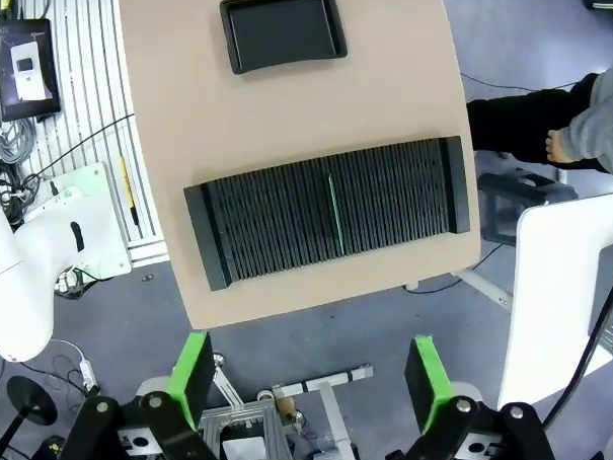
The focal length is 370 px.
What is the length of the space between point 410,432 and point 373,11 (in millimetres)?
2181

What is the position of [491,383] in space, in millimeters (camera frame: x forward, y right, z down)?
(1929, 1172, 958)

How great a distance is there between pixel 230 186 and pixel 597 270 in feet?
3.241

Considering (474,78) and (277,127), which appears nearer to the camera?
(277,127)

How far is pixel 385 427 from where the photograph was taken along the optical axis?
187.5cm

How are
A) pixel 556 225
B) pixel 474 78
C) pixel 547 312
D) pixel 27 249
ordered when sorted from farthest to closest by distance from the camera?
pixel 474 78 → pixel 547 312 → pixel 556 225 → pixel 27 249

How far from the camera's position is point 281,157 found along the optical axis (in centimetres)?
60.7

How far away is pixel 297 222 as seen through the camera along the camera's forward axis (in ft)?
2.007

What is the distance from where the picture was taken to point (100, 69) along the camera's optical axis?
0.636 meters

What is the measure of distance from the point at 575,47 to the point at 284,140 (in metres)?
2.077

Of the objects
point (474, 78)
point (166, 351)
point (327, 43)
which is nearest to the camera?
point (327, 43)

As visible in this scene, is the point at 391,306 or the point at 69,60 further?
the point at 391,306

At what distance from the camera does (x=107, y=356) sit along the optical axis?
1.570m

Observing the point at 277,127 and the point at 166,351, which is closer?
the point at 277,127

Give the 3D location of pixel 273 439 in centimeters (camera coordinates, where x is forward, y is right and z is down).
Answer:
(142.9, -15.0, 93.5)

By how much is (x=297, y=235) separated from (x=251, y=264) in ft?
0.306

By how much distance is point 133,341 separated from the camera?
1.574 metres

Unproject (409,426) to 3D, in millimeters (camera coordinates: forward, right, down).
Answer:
(1902, 627, 1179)

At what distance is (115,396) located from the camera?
5.314 ft

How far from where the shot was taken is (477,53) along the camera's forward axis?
1.453 metres

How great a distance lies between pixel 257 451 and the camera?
57.77 inches

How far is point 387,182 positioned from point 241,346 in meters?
1.290

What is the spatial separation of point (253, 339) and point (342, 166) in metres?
1.257
